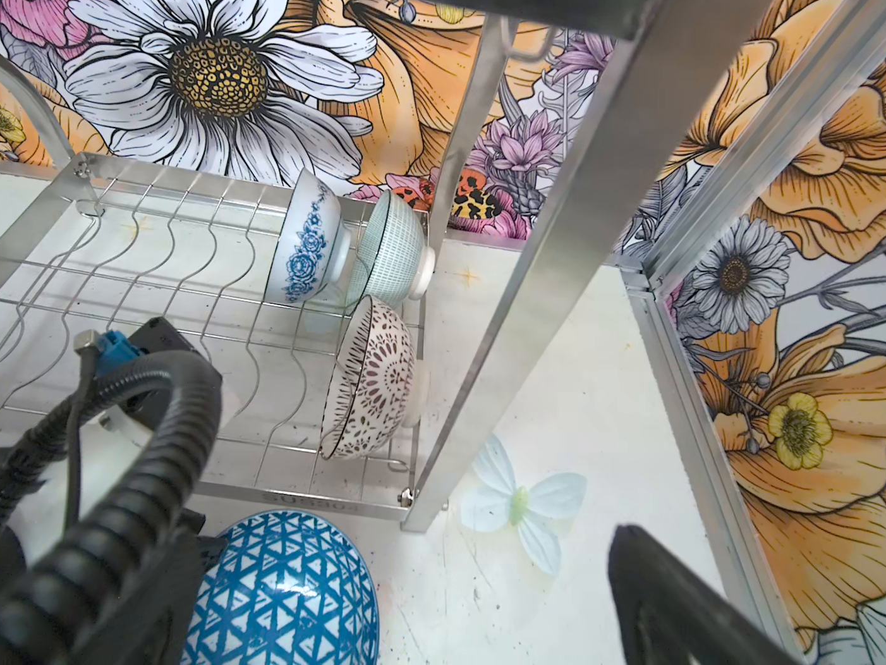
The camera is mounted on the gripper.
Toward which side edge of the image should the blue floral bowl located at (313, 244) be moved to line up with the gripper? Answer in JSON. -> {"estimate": "right"}
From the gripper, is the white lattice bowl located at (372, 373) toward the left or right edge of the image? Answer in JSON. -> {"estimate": "left"}
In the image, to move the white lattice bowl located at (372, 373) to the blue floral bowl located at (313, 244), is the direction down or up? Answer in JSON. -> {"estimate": "up"}
